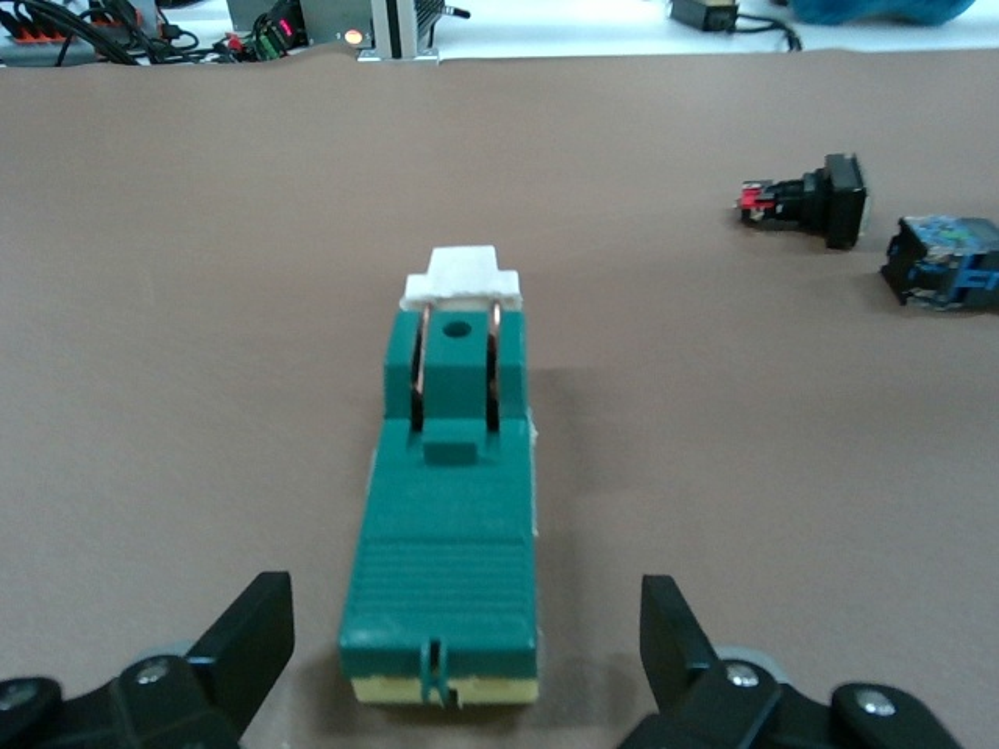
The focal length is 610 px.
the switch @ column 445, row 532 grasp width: 0.044 meters
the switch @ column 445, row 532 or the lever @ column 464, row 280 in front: the switch
